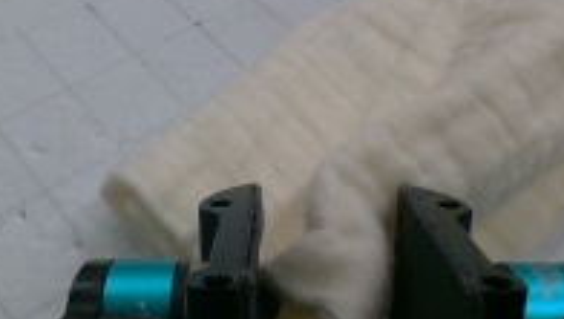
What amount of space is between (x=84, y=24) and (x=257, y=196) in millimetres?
94

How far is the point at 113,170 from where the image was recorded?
130 millimetres

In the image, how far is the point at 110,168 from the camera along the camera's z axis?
0.448 ft

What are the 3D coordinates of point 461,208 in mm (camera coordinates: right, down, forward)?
(26, 7, 91)

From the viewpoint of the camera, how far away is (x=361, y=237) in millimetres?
96

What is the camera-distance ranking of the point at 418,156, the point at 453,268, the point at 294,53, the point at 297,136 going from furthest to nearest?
the point at 294,53 → the point at 297,136 → the point at 418,156 → the point at 453,268

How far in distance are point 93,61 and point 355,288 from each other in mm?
98

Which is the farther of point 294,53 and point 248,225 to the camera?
point 294,53

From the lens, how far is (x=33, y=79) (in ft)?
0.496

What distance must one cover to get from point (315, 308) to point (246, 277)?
0.023 metres

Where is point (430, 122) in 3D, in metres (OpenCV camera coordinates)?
(0.025, -0.006, 0.108)

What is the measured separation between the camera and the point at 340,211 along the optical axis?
0.324 feet

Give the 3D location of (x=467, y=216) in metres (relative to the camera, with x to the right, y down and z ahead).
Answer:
(0.027, 0.008, 0.091)

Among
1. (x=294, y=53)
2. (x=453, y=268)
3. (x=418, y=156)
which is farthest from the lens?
(x=294, y=53)

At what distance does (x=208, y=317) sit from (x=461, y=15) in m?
0.103

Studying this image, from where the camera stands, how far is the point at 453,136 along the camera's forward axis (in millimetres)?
108

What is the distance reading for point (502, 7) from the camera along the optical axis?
5.55 inches

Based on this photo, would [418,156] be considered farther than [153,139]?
No

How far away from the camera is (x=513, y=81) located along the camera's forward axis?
0.381 feet

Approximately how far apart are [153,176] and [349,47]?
2.27 inches

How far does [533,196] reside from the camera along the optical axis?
0.124 meters

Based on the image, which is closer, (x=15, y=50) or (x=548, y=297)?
(x=548, y=297)
